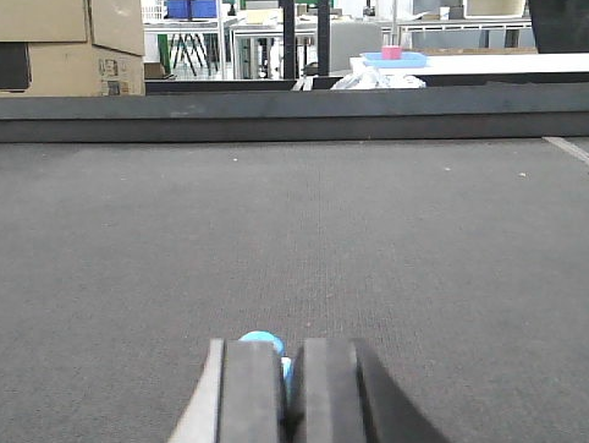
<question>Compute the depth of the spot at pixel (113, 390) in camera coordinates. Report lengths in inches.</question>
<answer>I'd estimate 15.0 inches.</answer>
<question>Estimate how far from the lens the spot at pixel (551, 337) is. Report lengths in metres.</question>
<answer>It's 0.424 metres away.</answer>
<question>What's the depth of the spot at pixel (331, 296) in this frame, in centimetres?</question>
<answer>That's 48.9 centimetres.</answer>
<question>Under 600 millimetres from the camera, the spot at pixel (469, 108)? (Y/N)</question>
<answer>N</answer>
